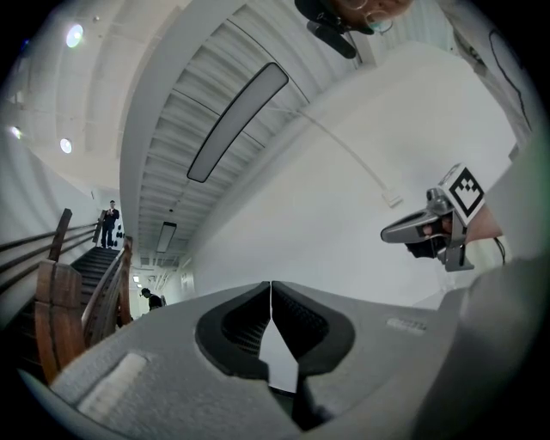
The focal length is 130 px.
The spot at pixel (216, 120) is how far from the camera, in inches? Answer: About 41.3 in.
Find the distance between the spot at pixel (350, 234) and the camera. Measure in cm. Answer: That's 72.6 cm.
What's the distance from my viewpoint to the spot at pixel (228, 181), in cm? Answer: Roughly 178.2 cm.
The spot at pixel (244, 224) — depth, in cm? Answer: Roughly 142.3 cm from the viewpoint.
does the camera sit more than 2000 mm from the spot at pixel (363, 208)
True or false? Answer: False.
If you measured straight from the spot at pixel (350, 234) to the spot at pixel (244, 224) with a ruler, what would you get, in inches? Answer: roughly 41.5 in
